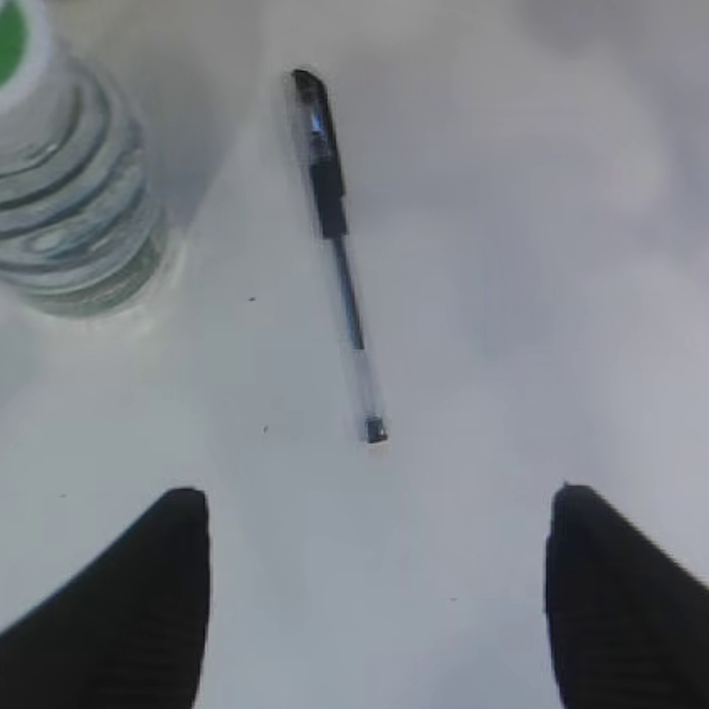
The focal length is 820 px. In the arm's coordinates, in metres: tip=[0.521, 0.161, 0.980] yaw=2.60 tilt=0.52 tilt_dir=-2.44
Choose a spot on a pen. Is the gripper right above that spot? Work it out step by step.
Pen: pixel (325, 167)
Where the gripper would land: (276, 471)
Gap right in the image ~ 0.017 m
Gap up in the image ~ 0.122 m
Image right, in the arm's axes = (cos(yaw), sin(yaw)) = (cos(2.60), sin(2.60)) = (-0.857, 0.516)
Image up, in the arm's axes = (-sin(yaw), cos(yaw)) = (-0.516, -0.857)
Move = gap right * image right + gap up * image up = 0.017 * (-0.857, 0.516) + 0.122 * (-0.516, -0.857) = (-0.078, -0.096) m
Target = tip + move = (0.521, 0.161) + (-0.078, -0.096) = (0.443, 0.065) m
Distance to move = sqrt((-0.078)**2 + (-0.096)**2) = 0.124 m
Lined up (within 0.02 m)? 0.124 >= 0.02, so no
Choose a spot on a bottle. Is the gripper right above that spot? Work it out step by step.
Bottle: pixel (26, 170)
Where the gripper would land: (276, 471)
Gap right in the image ~ -0.064 m
Gap up in the image ~ 0.070 m
Image right, in the arm's axes = (cos(yaw), sin(yaw)) = (cos(2.60), sin(2.60)) = (-0.857, 0.516)
Image up, in the arm's axes = (-sin(yaw), cos(yaw)) = (-0.516, -0.857)
Move = gap right * image right + gap up * image up = -0.064 * (-0.857, 0.516) + 0.070 * (-0.516, -0.857) = (0.019, -0.093) m
Target = tip + move = (0.521, 0.161) + (0.019, -0.093) = (0.540, 0.068) m
Distance to move = sqrt(0.019**2 + (-0.093)**2) = 0.095 m
Lined up (within 0.02 m)? 0.095 >= 0.02, so no
